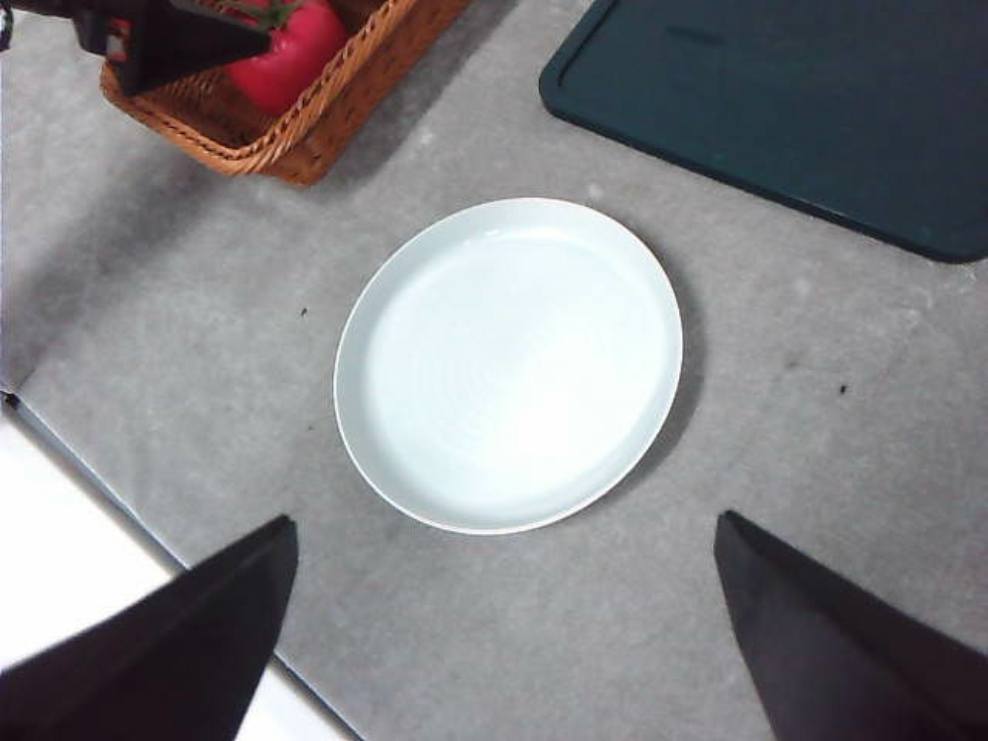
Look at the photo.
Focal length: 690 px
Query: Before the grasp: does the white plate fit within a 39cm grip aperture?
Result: yes
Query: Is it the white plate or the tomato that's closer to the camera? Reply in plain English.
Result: Of the white plate and the tomato, the shallower in depth is the white plate.
